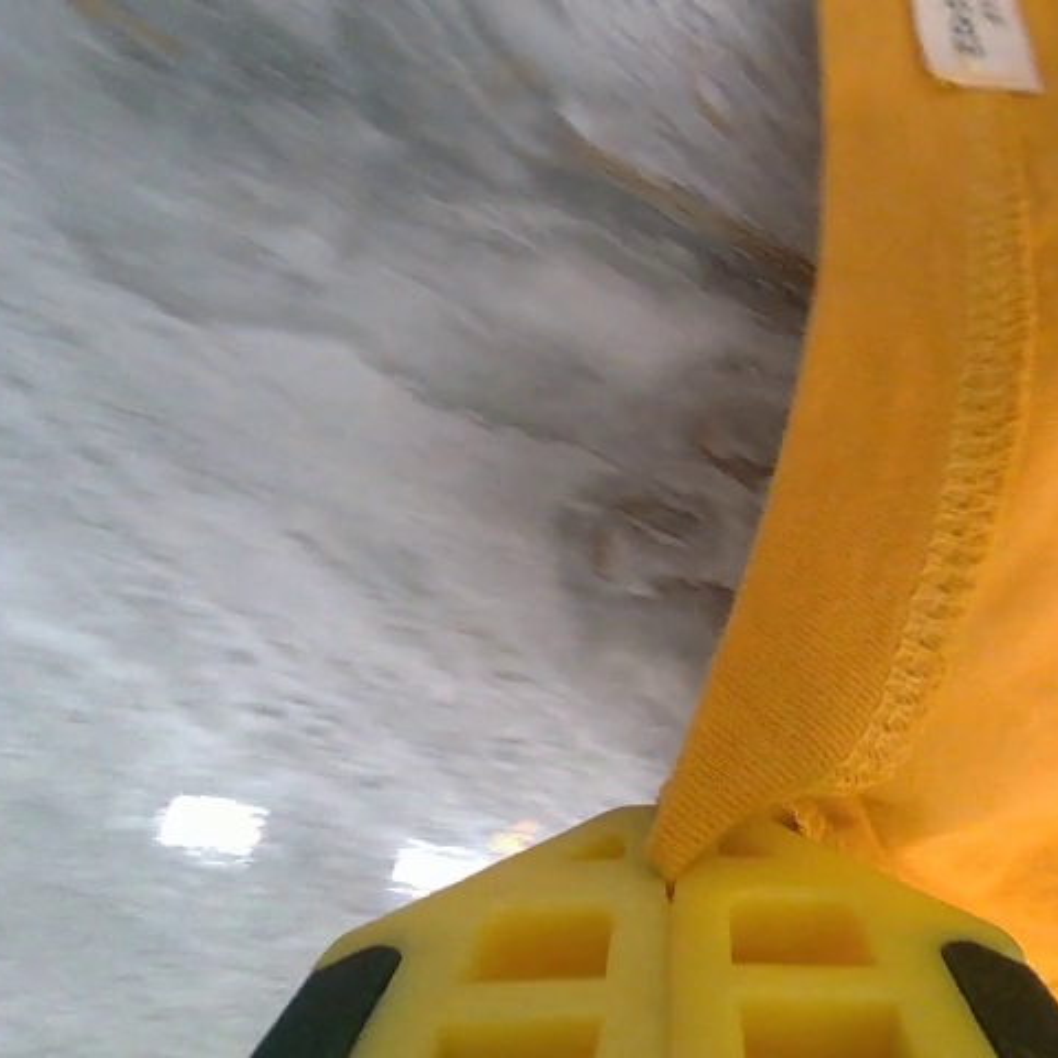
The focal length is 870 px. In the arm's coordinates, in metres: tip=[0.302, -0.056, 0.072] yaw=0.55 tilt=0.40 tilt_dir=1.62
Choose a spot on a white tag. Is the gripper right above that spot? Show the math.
White tag: at (973, 40)
Spot straight below the gripper: (598, 699)
Offset right in the image ~ 0.061 m
Offset up in the image ~ 0.108 m
Image right, in the arm's axes = (cos(yaw), sin(yaw)) = (cos(0.55), sin(0.55)) = (0.853, 0.523)
Image up, in the arm's axes = (-sin(yaw), cos(yaw)) = (-0.523, 0.853)
Move = offset right * image right + offset up * image up = 0.061 * (0.853, 0.523) + 0.108 * (-0.523, 0.853) = (-0.004, 0.124) m
Goal = tip + move = (0.302, -0.056) + (-0.004, 0.124) = (0.298, 0.068) m
Length of the move = sqrt((-0.004)**2 + 0.124**2) = 0.124 m
Lined up (within 0.02 m)? 0.124 >= 0.02, so no
